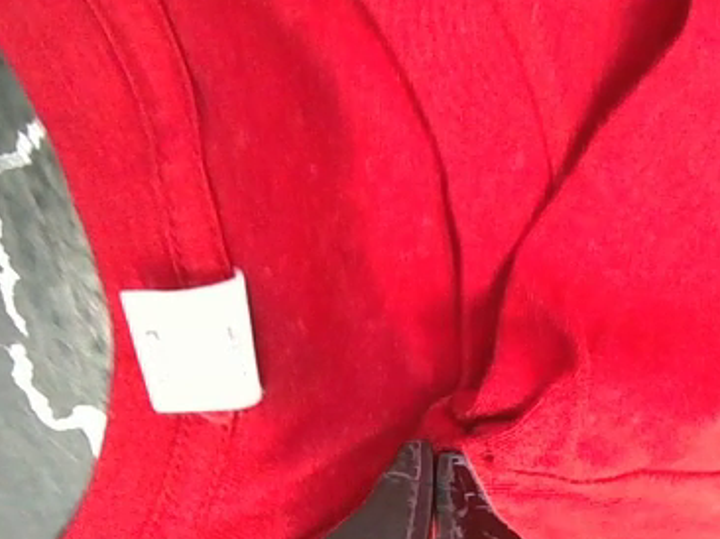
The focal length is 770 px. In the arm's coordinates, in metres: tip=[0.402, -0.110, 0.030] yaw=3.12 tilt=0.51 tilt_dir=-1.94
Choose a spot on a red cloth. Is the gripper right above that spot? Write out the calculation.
Red cloth: at (656, 201)
Spot straight below the gripper: (428, 442)
Offset right in the picture ≈ 0.043 m
Offset up in the picture ≈ 0.050 m
Picture right, in the arm's axes = (cos(yaw), sin(yaw)) = (cos(3.12), sin(3.12)) = (-1.000, 0.022)
Picture up, in the arm's axes = (-sin(yaw), cos(yaw)) = (-0.022, -1.000)
Move = offset right × picture right + offset up × picture up = 0.043 × (-1.000, 0.022) + 0.050 × (-0.022, -1.000) = (-0.044, -0.049) m
New position = tip + move = (0.402, -0.110) + (-0.044, -0.049) = (0.358, -0.159) m
Distance to move = √((-0.044)² + (-0.049)²) = 0.066 m
Lined up (within 0.02 m)? 0.066 ≥ 0.02, so no
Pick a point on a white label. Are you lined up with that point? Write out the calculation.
White label: at (193, 333)
Spot straight below the gripper: (428, 442)
Offset right in the picture ≈ -0.044 m
Offset up in the picture ≈ 0.028 m
Picture right, in the arm's axes = (cos(yaw), sin(yaw)) = (cos(3.12), sin(3.12)) = (-1.000, 0.022)
Picture up, in the arm's axes = (-sin(yaw), cos(yaw)) = (-0.022, -1.000)
Move = offset right × picture right + offset up × picture up = -0.044 × (-1.000, 0.022) + 0.028 × (-0.022, -1.000) = (0.043, -0.029) m
New position = tip + move = (0.402, -0.110) + (0.043, -0.029) = (0.445, -0.139) m
Distance to move = √(0.043² + (-0.029)²) = 0.052 m
Lined up (within 0.02 m)? 0.052 ≥ 0.02, so no
